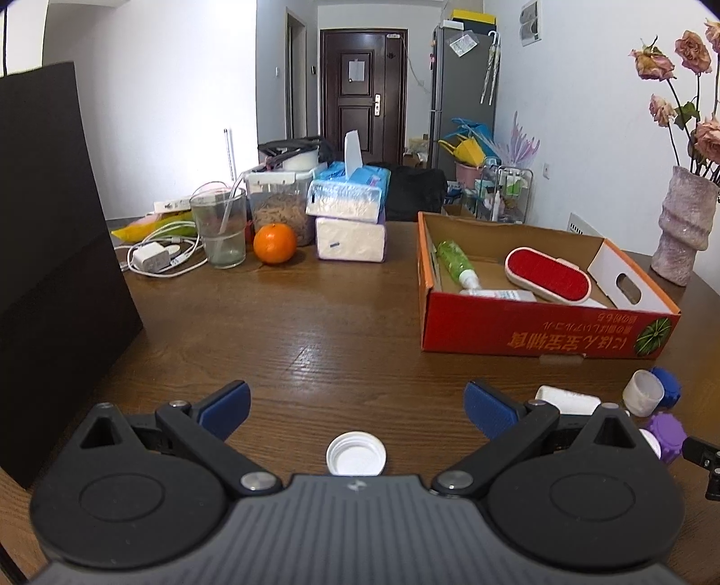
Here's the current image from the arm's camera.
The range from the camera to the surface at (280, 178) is 46.9 cm.
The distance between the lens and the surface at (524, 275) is 41.9 cm.
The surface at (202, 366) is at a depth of 30.2 cm.
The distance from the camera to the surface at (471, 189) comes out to 242.6 cm.
